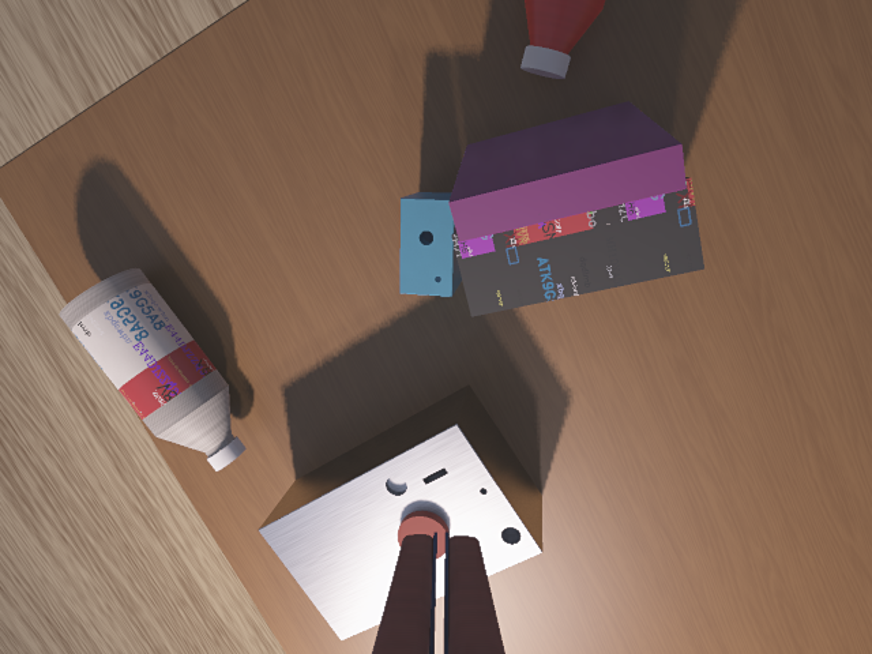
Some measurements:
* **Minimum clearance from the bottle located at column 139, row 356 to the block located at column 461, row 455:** 5 centimeters
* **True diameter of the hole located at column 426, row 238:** 1 centimeter
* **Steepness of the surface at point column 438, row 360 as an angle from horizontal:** 0 degrees
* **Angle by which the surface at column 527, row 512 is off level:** 90 degrees
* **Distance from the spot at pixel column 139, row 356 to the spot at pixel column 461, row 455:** 26 centimeters
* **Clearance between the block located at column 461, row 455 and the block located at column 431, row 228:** 9 centimeters
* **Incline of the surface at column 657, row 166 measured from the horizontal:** 12 degrees
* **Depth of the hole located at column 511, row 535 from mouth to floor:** 1 centimeter
